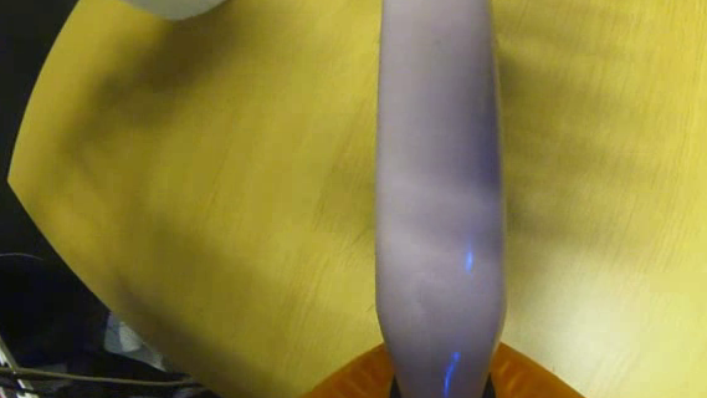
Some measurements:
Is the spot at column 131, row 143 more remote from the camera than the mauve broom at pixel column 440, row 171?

Yep.

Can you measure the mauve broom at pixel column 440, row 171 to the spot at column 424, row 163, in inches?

0.2

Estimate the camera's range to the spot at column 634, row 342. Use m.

0.138

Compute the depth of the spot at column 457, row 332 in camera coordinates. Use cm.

9.3

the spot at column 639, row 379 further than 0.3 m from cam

Nope.

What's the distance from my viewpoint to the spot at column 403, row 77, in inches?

4.1

